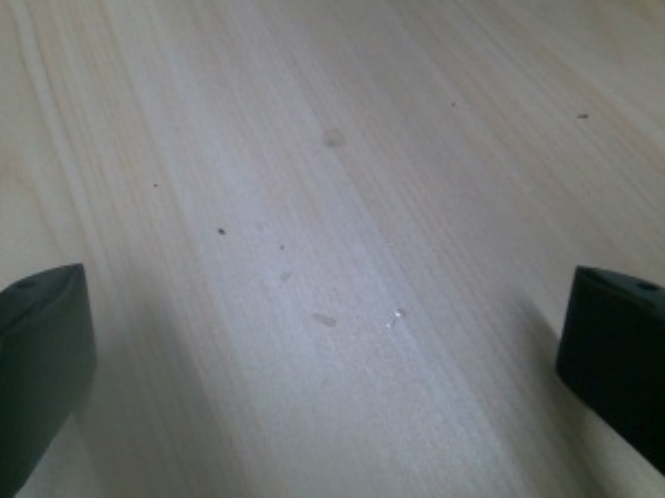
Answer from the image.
How far away from the viewer does pixel 42,69 sit?
About 4.9 inches from the camera.
Find the real distance, not the image one, between pixel 483,196 and pixel 18,47.
Close to 5.3 inches.
pixel 9,189 further than 8 inches from cam
Answer yes or no.
no
Can you tell me which is farther away, pixel 617,66 or pixel 115,156?
My answer is pixel 617,66.
Quick one: pixel 611,27 or pixel 483,196, which is farther out from the camera?
Pixel 611,27 is further away.
Estimate the camera's range to pixel 18,47.
It's about 5.1 inches away.
